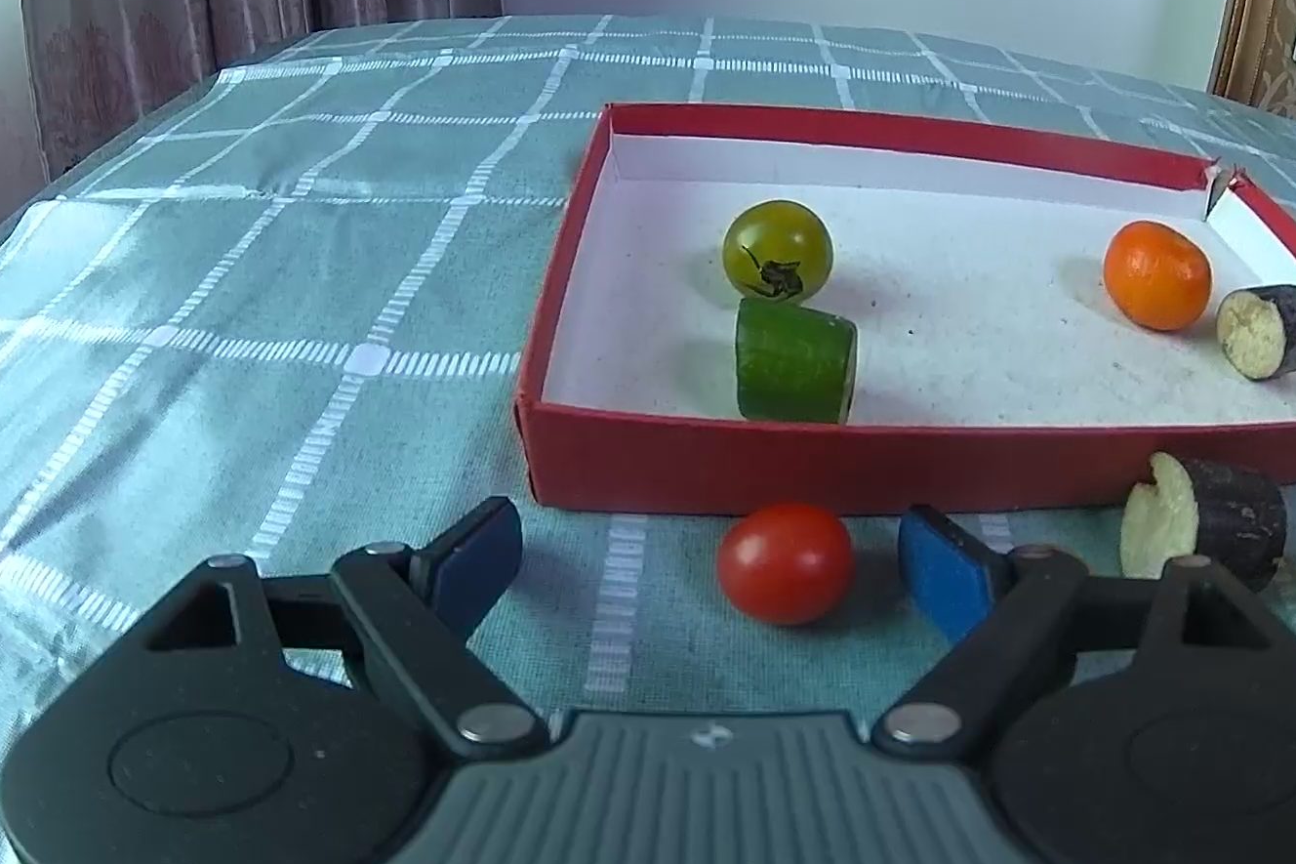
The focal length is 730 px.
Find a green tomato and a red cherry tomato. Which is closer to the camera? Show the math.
Green tomato: at (777, 255), depth ≈ 22.0 cm
Red cherry tomato: at (788, 563), depth ≈ 13.7 cm
Compare the depths: 13.7 < 22.0
Closer: red cherry tomato
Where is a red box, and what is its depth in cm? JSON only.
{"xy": [1015, 343], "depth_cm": 22.9}
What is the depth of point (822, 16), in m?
1.08
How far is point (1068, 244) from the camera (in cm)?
28.8
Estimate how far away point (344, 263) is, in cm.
25.1
